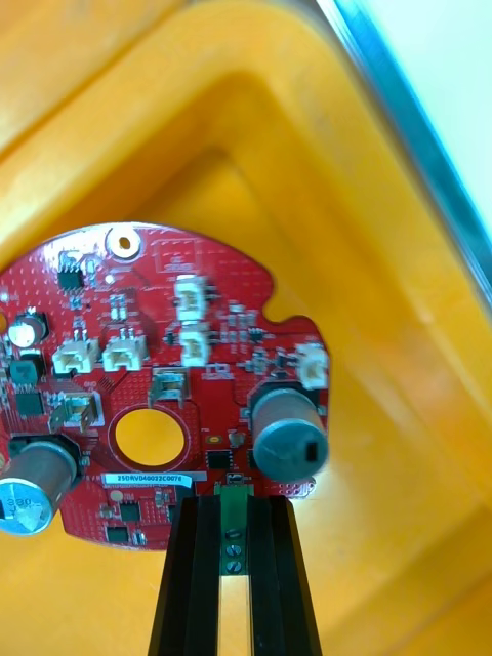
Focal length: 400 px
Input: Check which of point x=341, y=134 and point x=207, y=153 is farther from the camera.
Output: point x=207, y=153
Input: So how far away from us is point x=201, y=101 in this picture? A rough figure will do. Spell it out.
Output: nine centimetres
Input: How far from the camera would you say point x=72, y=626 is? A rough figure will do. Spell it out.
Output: nineteen centimetres
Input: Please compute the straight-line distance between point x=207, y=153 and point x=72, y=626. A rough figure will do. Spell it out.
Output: twenty-two centimetres
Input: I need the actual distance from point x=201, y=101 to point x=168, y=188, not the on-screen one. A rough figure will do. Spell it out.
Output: six centimetres
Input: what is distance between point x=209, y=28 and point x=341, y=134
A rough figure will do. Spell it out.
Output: four centimetres
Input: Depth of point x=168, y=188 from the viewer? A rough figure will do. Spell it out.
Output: fifteen centimetres
